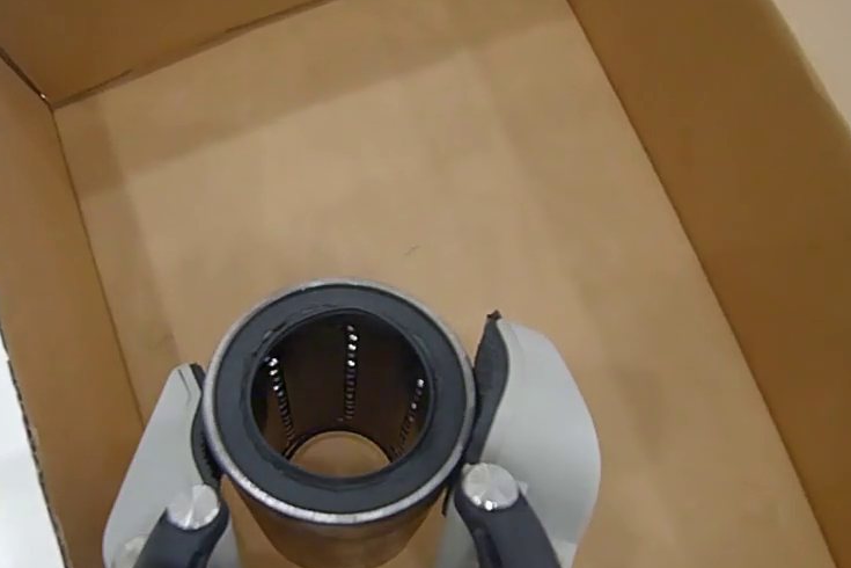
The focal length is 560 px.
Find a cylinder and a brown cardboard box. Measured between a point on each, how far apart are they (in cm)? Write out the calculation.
Cylinder: at (346, 453), depth: about 17.3 cm
Brown cardboard box: at (660, 71), depth: about 17.5 cm
Difference in the image plane: about 16.1 cm
Depth difference = 17.5 - 17.3 = 0.2 cm
Straight-line distance = sqrt(difference in the image plane^2 + depth difference^2) = sqrt(16.1^2 + 0.2^2) = 16.1 cm
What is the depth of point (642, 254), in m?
0.19
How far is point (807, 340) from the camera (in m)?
0.16
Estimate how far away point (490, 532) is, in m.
0.08
